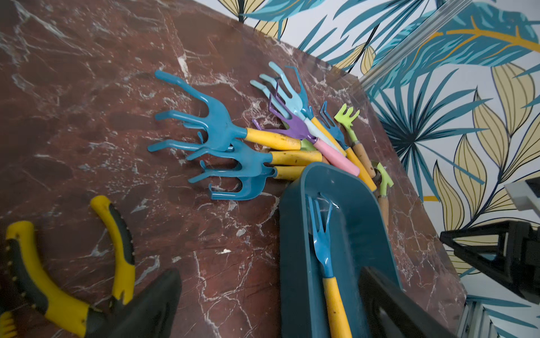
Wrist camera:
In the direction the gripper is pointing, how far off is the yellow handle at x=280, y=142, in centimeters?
21.8 centimeters.

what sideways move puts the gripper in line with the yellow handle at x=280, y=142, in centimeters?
1.7 centimeters to the right.

